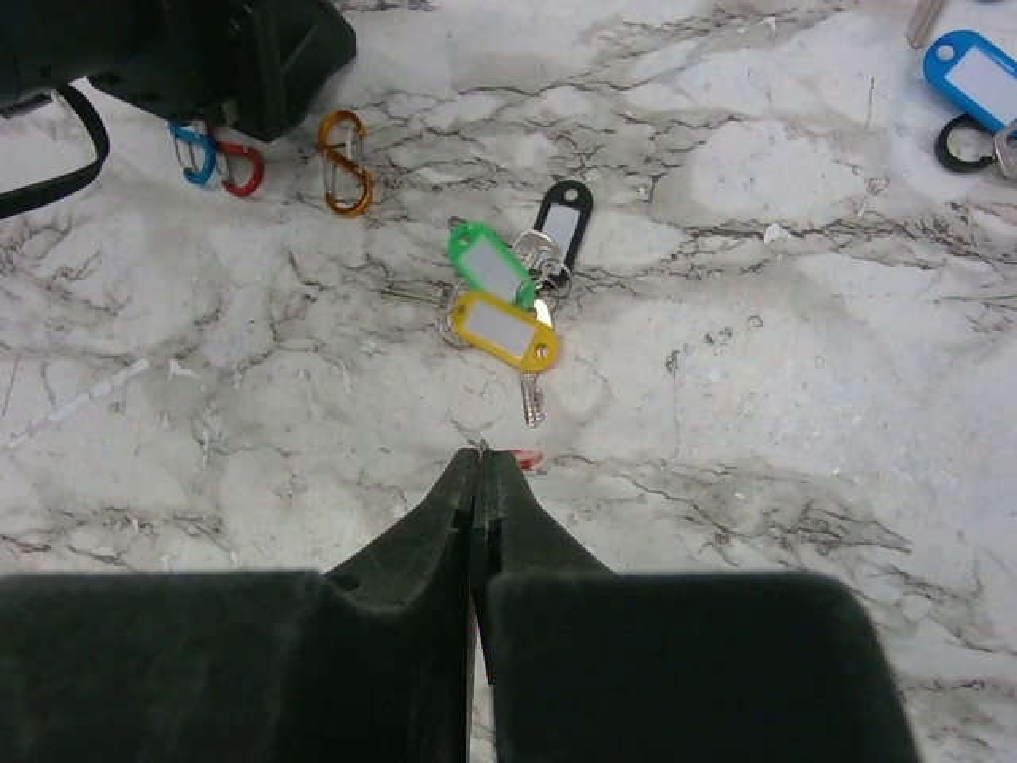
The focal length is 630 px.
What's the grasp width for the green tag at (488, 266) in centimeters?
2.2

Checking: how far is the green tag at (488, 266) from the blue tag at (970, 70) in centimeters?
19.6

